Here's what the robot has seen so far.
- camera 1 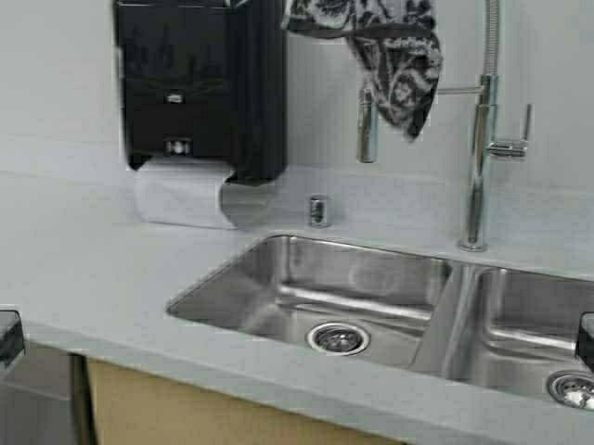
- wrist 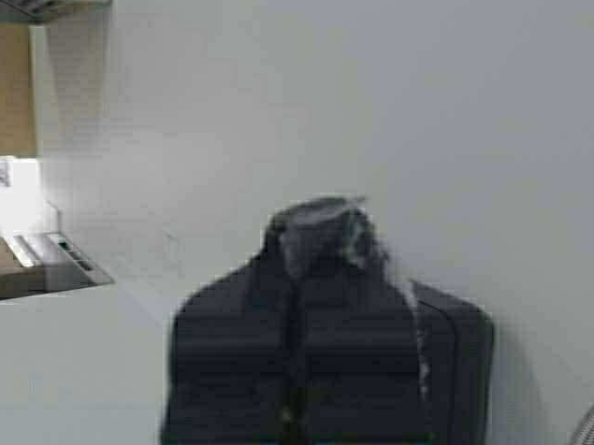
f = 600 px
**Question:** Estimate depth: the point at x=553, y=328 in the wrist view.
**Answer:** It's roughly 58.2 cm from the lens.

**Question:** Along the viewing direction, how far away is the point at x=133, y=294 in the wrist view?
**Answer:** 176.0 cm.

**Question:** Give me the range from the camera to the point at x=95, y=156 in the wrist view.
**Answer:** I'd estimate 192.1 cm.

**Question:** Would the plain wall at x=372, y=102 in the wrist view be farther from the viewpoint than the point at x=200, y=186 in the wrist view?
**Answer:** Nope.

